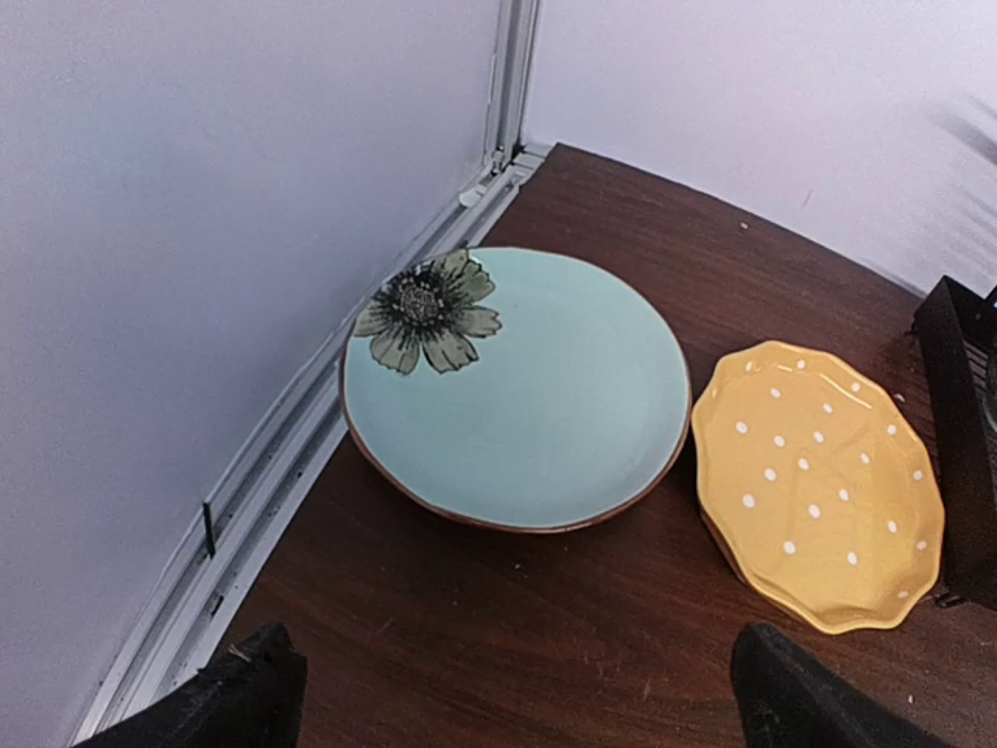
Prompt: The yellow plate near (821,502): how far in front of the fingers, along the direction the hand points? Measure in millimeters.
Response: 158 mm

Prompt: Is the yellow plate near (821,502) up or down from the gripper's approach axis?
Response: Down

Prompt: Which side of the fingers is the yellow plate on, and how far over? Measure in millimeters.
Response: Right 181 mm

